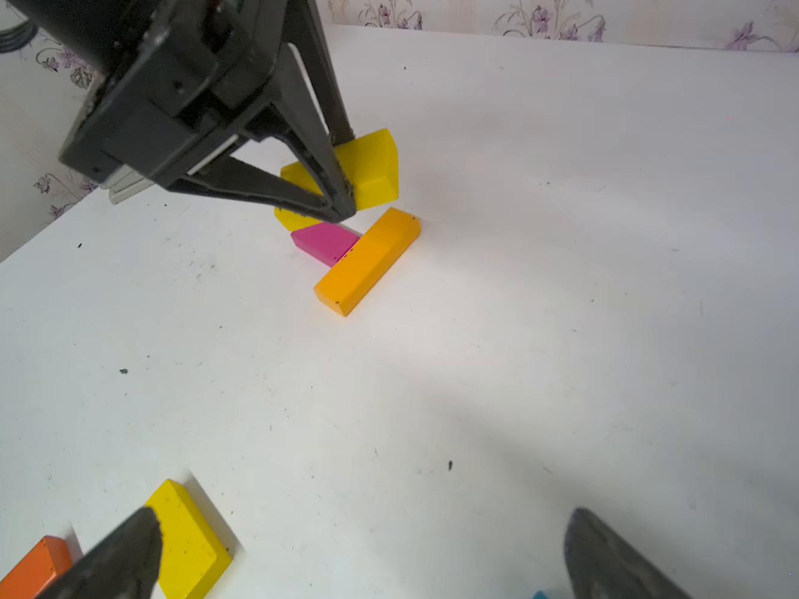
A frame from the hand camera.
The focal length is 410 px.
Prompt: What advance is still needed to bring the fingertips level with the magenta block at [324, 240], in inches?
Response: 9.8

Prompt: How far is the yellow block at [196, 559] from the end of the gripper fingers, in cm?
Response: 16.0

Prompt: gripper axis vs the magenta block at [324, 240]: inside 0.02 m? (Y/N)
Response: N.

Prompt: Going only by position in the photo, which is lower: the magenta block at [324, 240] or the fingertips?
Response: The fingertips.

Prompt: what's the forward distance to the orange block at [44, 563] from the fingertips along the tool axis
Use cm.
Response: 8.1

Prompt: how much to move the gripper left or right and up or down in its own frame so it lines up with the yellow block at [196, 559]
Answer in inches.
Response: 3.3 left, 4.7 down

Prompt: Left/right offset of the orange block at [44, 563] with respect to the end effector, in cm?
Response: 17.9 left

